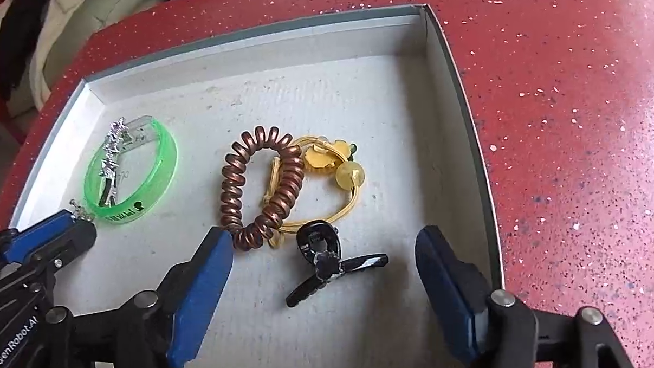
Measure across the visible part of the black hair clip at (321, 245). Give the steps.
Real size ~ 2.4 cm
Opposite edges: (311, 222), (336, 279)
Size in pixels = sqrt((336 - 311)**2 + (279 - 222)**2) = 62 px
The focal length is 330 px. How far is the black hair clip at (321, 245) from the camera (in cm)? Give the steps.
Depth = focal length * real size / size in pixels = 330 * 2.4 / 62 = 12.8 cm
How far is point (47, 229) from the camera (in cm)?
15.2
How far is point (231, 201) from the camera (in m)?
0.152
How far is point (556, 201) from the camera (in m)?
0.130
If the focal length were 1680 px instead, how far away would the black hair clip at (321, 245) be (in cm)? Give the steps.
Depth = focal length * real size / size in pixels = 1680 * 2.4 / 62 = 65.0 cm
